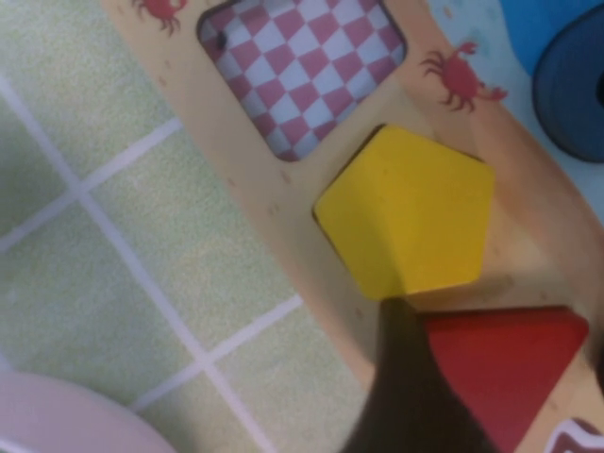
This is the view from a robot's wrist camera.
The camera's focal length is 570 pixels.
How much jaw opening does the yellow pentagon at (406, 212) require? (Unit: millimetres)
Roughly 36 mm.
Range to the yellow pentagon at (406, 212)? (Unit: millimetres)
Roughly 122 mm.
